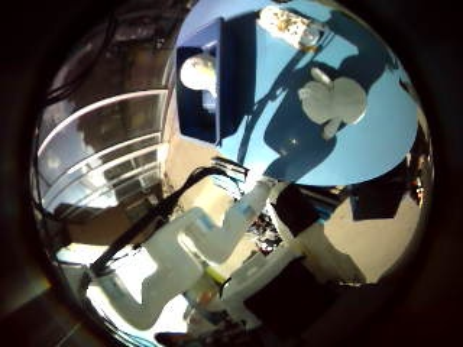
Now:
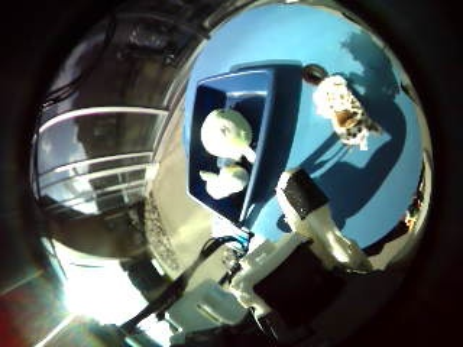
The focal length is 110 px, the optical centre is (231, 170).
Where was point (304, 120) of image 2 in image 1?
[262, 44]
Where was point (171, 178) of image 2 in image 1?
[181, 154]
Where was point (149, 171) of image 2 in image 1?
[160, 151]
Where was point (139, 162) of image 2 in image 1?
[149, 144]
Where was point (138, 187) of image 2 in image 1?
[152, 169]
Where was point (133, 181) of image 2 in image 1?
[147, 164]
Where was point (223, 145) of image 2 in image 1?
[194, 75]
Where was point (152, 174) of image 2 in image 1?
[164, 154]
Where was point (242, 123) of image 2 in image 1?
[209, 58]
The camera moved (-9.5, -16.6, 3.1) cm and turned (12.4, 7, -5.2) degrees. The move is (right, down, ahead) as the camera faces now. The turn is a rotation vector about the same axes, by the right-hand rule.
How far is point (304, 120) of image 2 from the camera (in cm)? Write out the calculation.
Match in image 1: (262, 44)
Lens distortion: too large to triangulate
Depth by eye ≈ 22.9 cm
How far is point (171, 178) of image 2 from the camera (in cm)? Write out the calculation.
Match in image 1: (181, 154)
Lens distortion: small
Corrected for the turn = (181, 154) rotated by (-12.4, -7, 5.2) degrees = (165, 172)
Shift in x = 165 - 171 = -6 px, too small to triangulate
Depth by eye ≈ 220.7 cm
